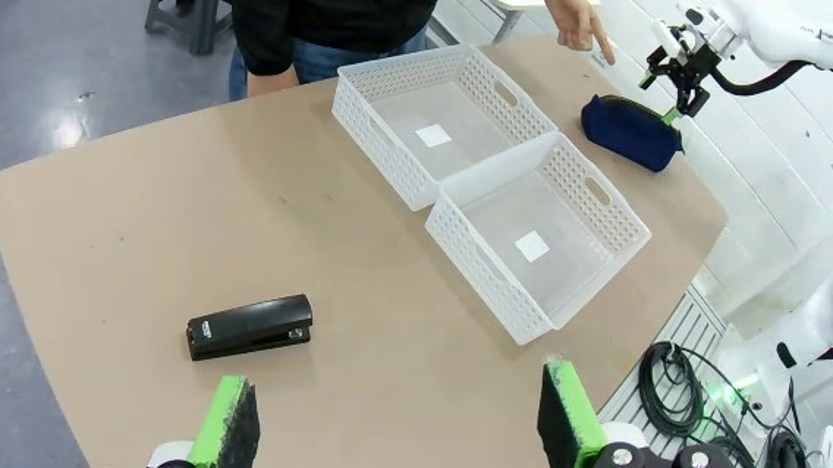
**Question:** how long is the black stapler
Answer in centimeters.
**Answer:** approximately 11.6 cm

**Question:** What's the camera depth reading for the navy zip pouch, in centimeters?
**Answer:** approximately 88.8 cm

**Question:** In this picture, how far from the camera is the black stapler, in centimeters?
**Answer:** approximately 46.4 cm

